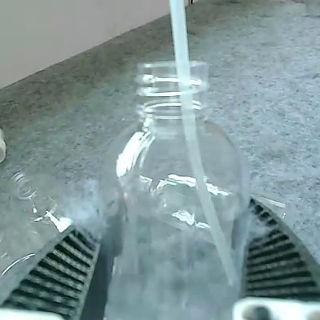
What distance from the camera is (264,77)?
16.60 inches

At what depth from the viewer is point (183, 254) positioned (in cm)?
11.7

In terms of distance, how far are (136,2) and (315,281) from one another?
55.9 centimetres

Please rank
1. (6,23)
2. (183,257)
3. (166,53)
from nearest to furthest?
(183,257)
(6,23)
(166,53)

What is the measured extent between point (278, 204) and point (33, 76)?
363 mm

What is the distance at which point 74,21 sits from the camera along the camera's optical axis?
0.51 m

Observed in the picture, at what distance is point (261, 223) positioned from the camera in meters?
0.12

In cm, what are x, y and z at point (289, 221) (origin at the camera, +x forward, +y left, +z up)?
(25.9, -8.9, -4.2)

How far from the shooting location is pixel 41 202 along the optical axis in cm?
29.5

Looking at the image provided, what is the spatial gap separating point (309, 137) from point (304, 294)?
10.34 inches

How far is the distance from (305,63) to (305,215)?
244 millimetres

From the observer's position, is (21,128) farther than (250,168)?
Yes

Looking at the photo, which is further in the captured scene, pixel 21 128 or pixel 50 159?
pixel 21 128

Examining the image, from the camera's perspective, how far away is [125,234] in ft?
0.39

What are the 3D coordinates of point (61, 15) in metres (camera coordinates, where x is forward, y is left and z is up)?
(0.490, 0.134, 0.196)

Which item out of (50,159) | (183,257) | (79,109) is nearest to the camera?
(183,257)

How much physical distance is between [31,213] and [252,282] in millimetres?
226

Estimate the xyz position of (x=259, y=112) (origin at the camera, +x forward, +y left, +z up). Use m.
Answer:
(0.366, -0.098, 0.047)

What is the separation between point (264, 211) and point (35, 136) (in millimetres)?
302

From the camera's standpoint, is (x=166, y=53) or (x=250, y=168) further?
(x=166, y=53)

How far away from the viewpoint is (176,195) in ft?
0.38

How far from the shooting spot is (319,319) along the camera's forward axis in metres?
0.08

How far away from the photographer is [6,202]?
299 millimetres
